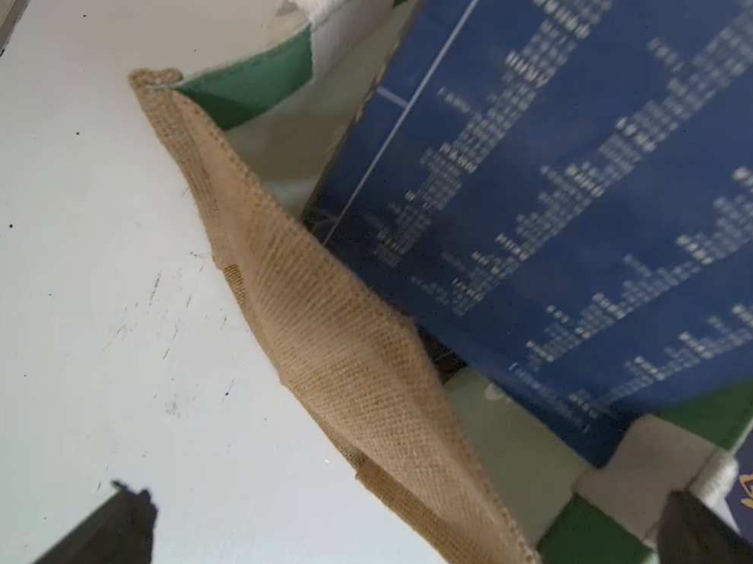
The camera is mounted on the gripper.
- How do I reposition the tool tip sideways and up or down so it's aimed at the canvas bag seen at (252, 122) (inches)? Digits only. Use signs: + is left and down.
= (2.0, -1.6)
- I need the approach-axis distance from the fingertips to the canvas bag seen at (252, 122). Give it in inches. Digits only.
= 4.0
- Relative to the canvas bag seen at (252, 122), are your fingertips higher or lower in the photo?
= lower
